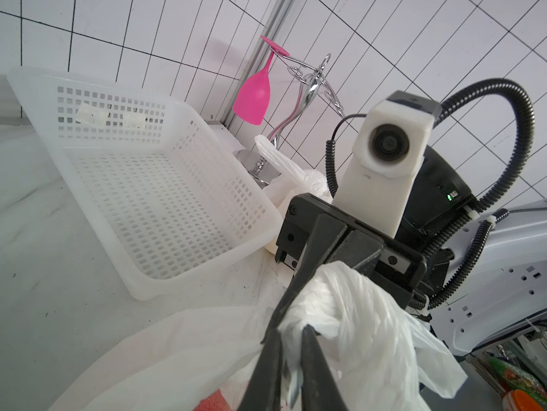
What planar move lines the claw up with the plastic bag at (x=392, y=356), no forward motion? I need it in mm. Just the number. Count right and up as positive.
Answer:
44, -3
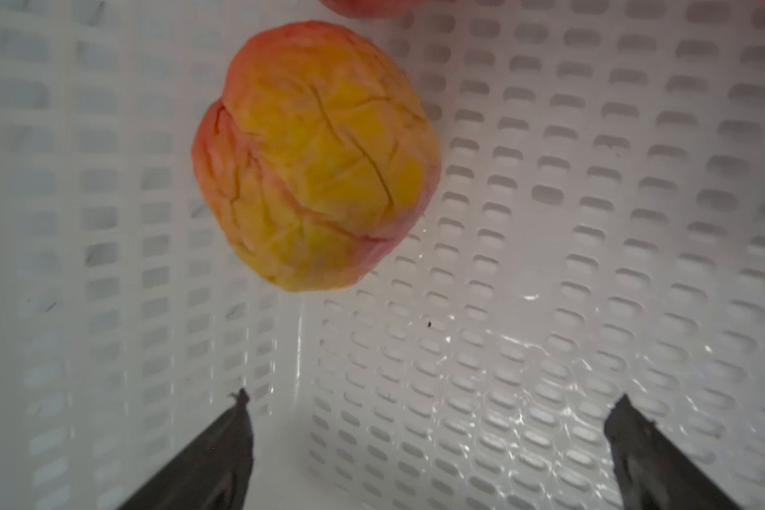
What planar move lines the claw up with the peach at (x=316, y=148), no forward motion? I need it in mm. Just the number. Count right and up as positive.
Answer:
-29, 56
